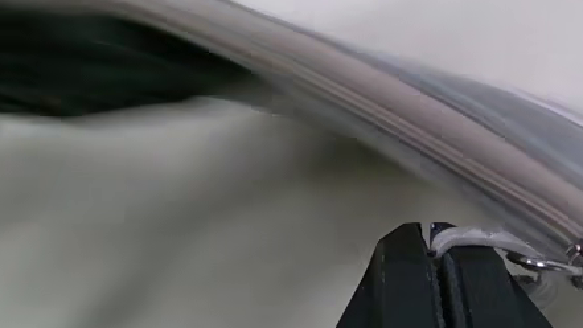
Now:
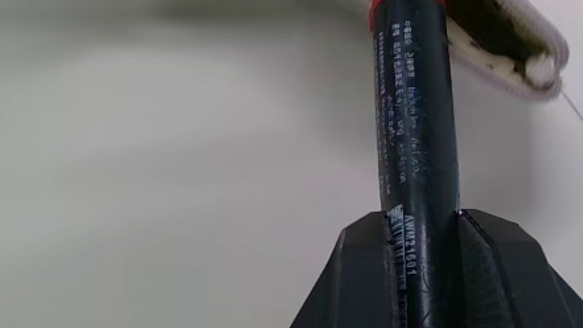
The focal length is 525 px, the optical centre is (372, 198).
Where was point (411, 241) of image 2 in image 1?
moved
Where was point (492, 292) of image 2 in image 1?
on the gripper
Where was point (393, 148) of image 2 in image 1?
moved
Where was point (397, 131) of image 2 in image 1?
moved
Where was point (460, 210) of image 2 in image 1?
on the gripper
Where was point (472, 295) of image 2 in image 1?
on the gripper
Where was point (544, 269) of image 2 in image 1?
on the gripper
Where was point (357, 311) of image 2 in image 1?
on the gripper
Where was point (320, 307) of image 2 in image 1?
on the gripper
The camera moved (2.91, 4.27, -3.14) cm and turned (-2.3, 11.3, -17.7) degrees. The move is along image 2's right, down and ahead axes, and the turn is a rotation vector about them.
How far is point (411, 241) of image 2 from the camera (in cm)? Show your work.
Same point in image 1: it moved, so can't triangulate
Depth ≈ 9.1 cm
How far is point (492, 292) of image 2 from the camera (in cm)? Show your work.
Same point in image 1: it moves with the camera, so can't triangulate
Depth ≈ 7.0 cm
